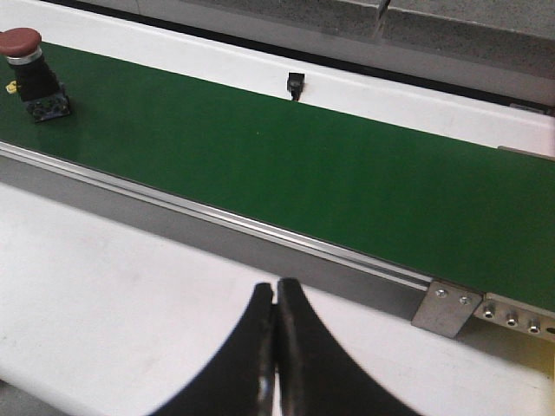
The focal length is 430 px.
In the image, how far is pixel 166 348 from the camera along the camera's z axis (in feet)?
1.089

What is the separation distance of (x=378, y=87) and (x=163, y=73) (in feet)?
0.876

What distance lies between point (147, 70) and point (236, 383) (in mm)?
438

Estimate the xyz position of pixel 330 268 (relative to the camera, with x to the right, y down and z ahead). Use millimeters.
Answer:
(45, 56, 343)

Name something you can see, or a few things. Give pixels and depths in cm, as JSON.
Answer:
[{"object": "bracket", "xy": [447, 307], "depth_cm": 30.5}, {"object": "black sensor", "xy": [295, 85], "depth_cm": 53.1}]

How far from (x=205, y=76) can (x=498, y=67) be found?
1.166 ft

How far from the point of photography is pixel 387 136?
384mm

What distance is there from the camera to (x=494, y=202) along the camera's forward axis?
0.335 meters

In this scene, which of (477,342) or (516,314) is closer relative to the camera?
(516,314)

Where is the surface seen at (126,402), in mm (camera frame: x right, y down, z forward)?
(-106, 146, 307)

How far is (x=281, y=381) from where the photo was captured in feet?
0.320

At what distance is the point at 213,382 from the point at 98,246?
35.9 cm

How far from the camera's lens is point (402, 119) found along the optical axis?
0.507 metres

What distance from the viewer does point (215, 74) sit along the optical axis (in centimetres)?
56.9

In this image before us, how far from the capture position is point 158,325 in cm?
34.4

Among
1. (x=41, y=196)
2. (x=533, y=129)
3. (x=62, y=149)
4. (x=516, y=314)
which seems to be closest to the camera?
(x=516, y=314)

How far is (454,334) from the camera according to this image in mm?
327

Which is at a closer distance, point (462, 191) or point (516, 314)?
point (516, 314)
